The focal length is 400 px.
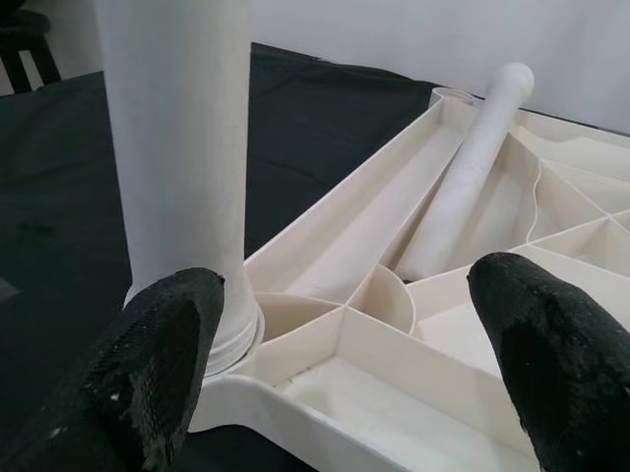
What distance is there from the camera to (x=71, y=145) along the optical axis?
35.8 cm

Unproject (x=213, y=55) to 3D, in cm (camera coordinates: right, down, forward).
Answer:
(-2.5, -4.3, 9.9)

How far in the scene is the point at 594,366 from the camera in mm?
61

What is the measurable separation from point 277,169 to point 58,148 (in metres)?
0.191

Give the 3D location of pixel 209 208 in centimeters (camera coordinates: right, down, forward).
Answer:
(-3.0, -0.7, 11.5)

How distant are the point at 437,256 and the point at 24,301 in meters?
0.226

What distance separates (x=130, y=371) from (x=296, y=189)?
0.280 m

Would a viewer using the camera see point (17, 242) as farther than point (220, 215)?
Yes

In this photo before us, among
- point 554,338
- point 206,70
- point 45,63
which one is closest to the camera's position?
point 554,338

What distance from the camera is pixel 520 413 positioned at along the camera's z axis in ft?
0.254

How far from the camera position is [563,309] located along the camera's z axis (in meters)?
0.069

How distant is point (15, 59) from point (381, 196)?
0.951m

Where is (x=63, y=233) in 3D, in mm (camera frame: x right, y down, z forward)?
(-162, 1, 259)

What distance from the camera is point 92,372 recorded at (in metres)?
0.061

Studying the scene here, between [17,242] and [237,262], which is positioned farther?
[17,242]

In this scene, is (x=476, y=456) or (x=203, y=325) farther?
(x=476, y=456)

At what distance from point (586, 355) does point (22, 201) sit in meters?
0.334

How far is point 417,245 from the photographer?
240mm

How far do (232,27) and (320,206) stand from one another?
5.43 inches

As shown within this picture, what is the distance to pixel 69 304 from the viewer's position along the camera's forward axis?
0.214 m

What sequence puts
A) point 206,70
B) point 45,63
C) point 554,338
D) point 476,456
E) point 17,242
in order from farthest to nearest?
point 45,63 → point 17,242 → point 476,456 → point 206,70 → point 554,338

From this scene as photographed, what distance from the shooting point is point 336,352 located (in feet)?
0.601

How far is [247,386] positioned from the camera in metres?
0.139
